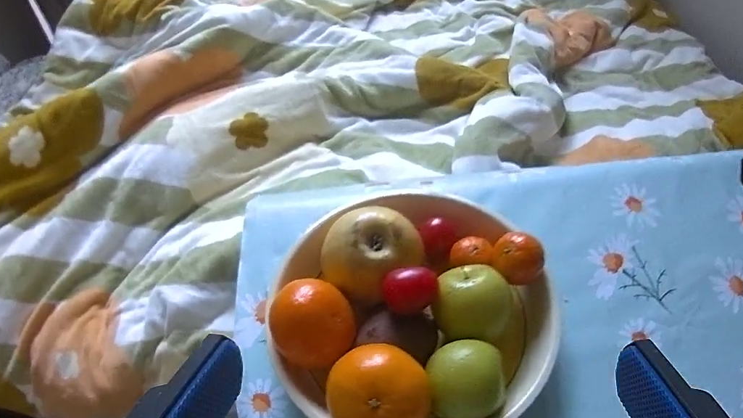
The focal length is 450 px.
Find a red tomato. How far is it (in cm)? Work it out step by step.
Location: (407, 289)
Edges: (382, 290), (437, 290)
Size in the image = 437 - 382 = 55 px
Real size ≈ 3.4 cm
Depth = focal length * real size / size in the image = 450 * 3.4 / 55 = 27.8 cm
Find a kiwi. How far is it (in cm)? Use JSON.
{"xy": [412, 332], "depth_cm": 27.2}
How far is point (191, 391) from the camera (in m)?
0.084
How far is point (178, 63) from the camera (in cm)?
68.3
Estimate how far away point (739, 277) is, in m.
0.346
